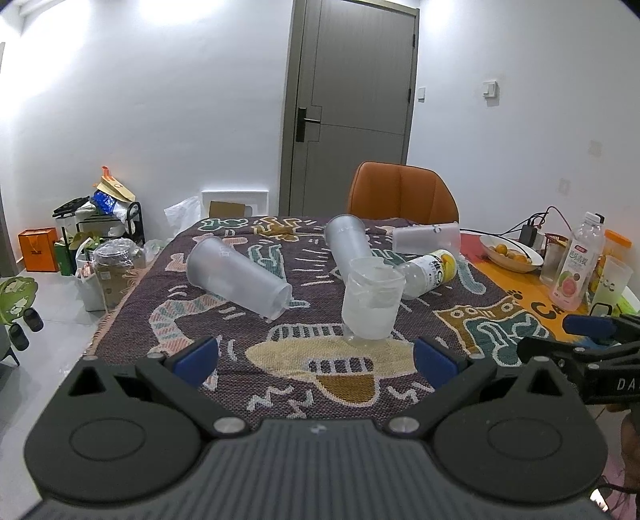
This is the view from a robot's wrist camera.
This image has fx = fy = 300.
Of the two, pixel column 282, row 430 and pixel column 374, row 300, the one nearest the camera is pixel column 282, row 430.
Of pixel column 189, row 50 and pixel column 399, row 89, the camera is farther from pixel column 399, row 89.
Pixel column 185, row 41 appears at a camera distance of 137 cm.
From pixel column 389, row 83 to pixel column 374, row 300 it is 198 cm.
The distance from the camera to pixel column 389, row 83 is 174 cm.
The depth of pixel column 135, row 178 is 172 cm.
